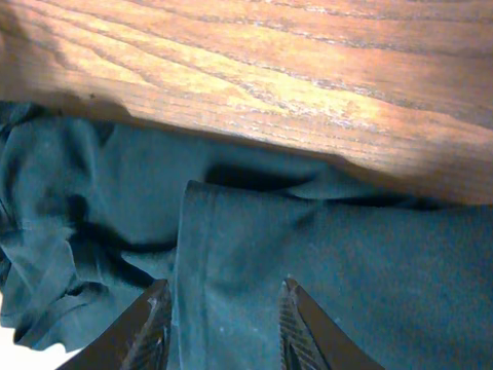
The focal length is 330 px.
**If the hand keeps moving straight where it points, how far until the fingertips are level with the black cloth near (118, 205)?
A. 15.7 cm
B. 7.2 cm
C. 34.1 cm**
A

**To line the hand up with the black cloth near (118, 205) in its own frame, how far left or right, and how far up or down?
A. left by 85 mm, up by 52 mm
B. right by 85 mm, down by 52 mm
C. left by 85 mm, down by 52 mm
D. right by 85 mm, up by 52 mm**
C

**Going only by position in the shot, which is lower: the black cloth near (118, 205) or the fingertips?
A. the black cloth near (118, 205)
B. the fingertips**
B

